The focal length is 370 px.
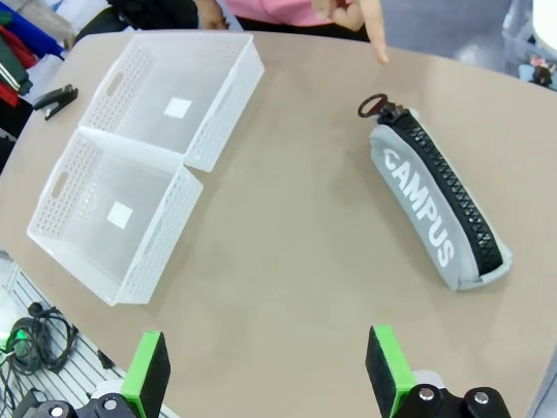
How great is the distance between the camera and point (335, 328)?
15.94 inches

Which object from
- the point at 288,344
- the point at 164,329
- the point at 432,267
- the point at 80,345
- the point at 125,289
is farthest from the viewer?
the point at 80,345

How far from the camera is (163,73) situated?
2.204 ft

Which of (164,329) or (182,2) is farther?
(182,2)

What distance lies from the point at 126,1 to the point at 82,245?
172.7 cm

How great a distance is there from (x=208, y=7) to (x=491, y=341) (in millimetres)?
803

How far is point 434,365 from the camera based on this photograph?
0.35m

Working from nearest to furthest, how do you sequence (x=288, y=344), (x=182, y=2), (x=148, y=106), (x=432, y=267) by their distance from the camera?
(x=432, y=267)
(x=288, y=344)
(x=148, y=106)
(x=182, y=2)

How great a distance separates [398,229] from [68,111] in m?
0.77

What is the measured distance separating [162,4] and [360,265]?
200.6 centimetres

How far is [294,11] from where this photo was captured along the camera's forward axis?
642mm

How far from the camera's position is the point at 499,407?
0.264 feet

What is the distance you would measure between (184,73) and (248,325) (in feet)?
1.52

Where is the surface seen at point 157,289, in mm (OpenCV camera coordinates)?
(-173, 114, 510)

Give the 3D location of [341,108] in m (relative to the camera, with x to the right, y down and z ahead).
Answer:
(0.087, -0.138, 0.502)

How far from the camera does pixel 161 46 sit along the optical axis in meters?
0.64

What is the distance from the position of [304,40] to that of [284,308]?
0.42 metres

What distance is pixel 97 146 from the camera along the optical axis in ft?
2.10

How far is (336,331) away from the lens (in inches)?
15.87

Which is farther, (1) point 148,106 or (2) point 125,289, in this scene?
(1) point 148,106

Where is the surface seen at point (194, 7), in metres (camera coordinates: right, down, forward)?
(-0.485, -1.214, 1.993)

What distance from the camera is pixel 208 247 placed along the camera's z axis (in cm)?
50.3
